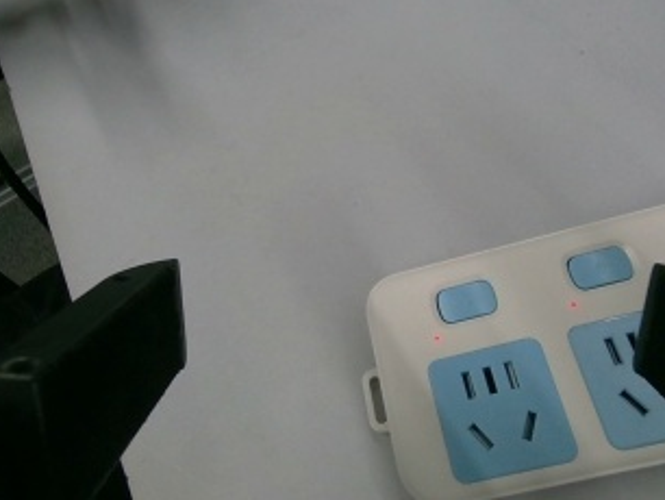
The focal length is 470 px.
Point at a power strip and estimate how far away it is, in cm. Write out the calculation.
Location: (518, 409)
Opposite edges: (579, 229), (639, 465)
Apparent size = √((639 − 579)² + (465 − 229)²) = 244 px
Real size ≈ 6.9 cm
Depth = focal length × real size ÷ apparent size = 470 × 6.9 ÷ 244 = 13.3 cm
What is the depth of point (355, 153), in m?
0.219
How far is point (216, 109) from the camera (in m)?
0.251
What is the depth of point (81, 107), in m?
0.275
